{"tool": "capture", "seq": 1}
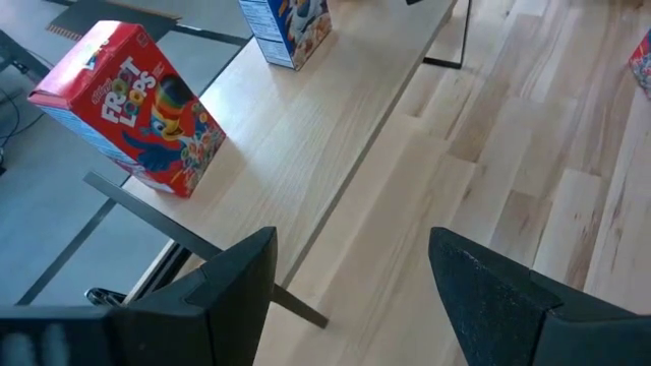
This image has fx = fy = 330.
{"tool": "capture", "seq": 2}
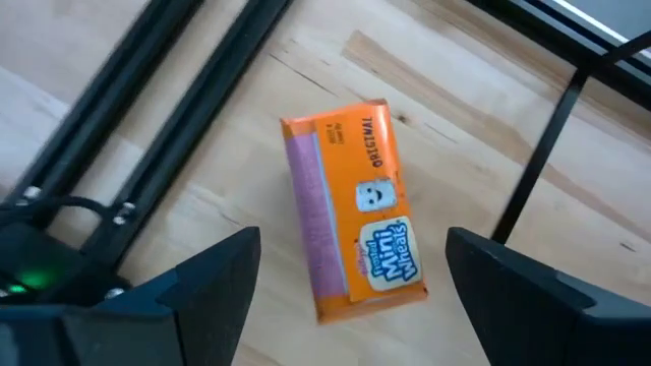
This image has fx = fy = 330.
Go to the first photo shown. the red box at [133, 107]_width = 8 cm
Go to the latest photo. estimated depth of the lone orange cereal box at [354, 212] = 11 cm
